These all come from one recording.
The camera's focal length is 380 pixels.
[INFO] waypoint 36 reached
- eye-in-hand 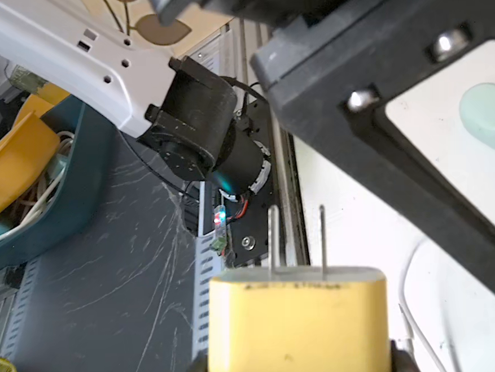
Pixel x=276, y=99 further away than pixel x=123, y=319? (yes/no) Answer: No
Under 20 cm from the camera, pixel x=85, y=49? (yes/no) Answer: No
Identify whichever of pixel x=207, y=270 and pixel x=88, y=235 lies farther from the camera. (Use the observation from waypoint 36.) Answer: Pixel x=88, y=235.
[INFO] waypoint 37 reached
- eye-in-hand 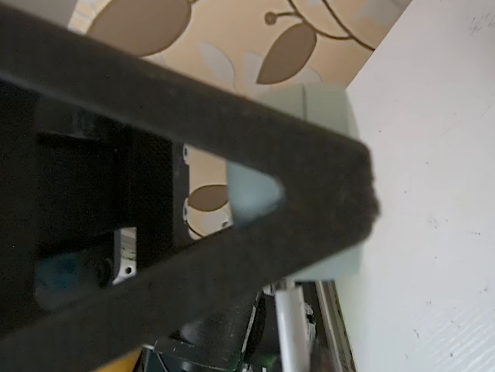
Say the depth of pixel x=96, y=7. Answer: Depth: 49.6 cm.
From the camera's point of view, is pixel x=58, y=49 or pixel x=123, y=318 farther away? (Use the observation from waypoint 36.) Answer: I think pixel x=123, y=318.
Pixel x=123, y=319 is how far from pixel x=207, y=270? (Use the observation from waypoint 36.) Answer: Looks like 12.8 cm.
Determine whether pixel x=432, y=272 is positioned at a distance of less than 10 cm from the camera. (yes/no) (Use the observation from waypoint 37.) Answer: No
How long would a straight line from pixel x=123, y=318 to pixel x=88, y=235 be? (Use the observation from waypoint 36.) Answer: It's about 17.2 cm.
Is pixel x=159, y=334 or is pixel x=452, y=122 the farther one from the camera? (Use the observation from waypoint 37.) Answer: I think pixel x=452, y=122.
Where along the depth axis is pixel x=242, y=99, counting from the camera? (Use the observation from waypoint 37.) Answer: The camera is 6.7 cm from pixel x=242, y=99.
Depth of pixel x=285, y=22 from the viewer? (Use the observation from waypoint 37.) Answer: I'd say 51.0 cm.
